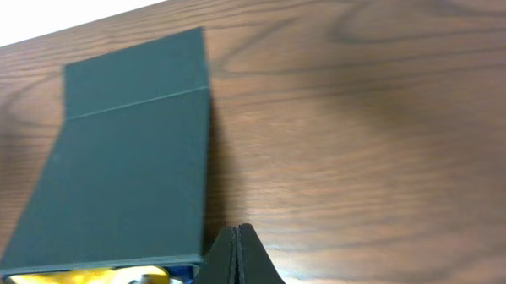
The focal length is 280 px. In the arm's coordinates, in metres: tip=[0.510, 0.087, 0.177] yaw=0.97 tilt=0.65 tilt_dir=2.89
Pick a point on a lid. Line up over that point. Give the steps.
Lid: at (112, 215)
Spot straight below the gripper: (280, 212)
Gap right in the image: about -0.144 m
Gap up in the image: about -0.003 m
Image right, in the arm's axes = (cos(yaw), sin(yaw)) = (cos(0.97), sin(0.97)) = (0.565, 0.825)
Image up, in the arm's axes = (-sin(yaw), cos(yaw)) = (-0.825, 0.565)
Move = gap right * image right + gap up * image up = -0.144 * (0.565, 0.825) + (-0.003) * (-0.825, 0.565) = (-0.079, -0.120) m
New position = tip + move = (0.510, 0.087) + (-0.079, -0.120) = (0.431, -0.033) m
Distance to move = sqrt((-0.079)^2 + (-0.120)^2) = 0.144 m
Lined up already (within 0.02 m)? 0.144 >= 0.02, so no
